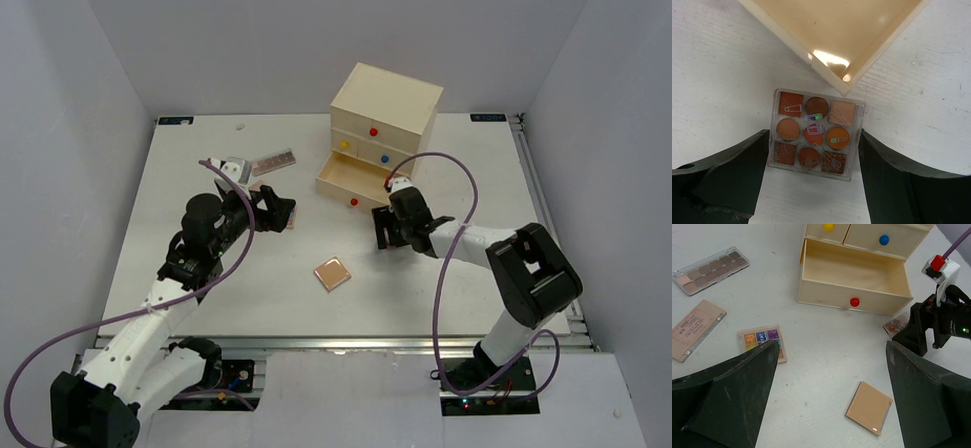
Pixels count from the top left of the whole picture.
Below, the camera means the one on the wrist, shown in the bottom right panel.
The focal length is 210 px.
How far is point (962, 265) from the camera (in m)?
0.667
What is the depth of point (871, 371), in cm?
40.4
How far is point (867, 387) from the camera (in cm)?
38.1
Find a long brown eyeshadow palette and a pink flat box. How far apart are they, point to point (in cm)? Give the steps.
Long brown eyeshadow palette: at (710, 270), depth ≈ 39.9 cm
Pink flat box: at (696, 330), depth ≈ 33.7 cm
Gap in the image plane ≈ 11.4 cm
Depth gap = 39.9 − 33.7 = 6.2 cm
Distance = √(gap in the image plane² + depth gap²) = √(11.4² + 6.2²) = 13.0 cm
